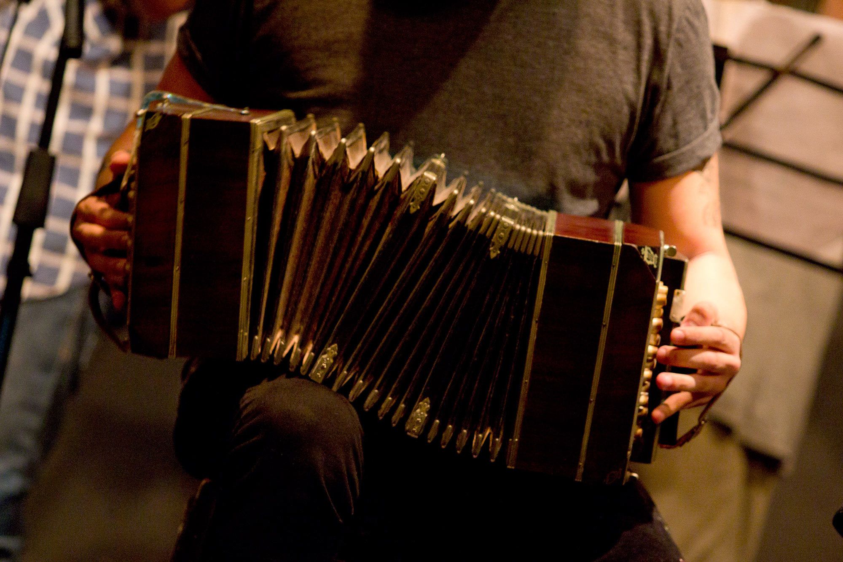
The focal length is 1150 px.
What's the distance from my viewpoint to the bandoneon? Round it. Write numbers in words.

forty inches

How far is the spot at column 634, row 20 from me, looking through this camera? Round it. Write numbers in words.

forty-four inches

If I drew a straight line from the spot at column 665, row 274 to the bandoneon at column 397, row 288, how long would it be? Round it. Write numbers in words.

nine inches

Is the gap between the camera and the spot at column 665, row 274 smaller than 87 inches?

yes

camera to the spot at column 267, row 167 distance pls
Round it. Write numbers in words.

thirty-nine inches

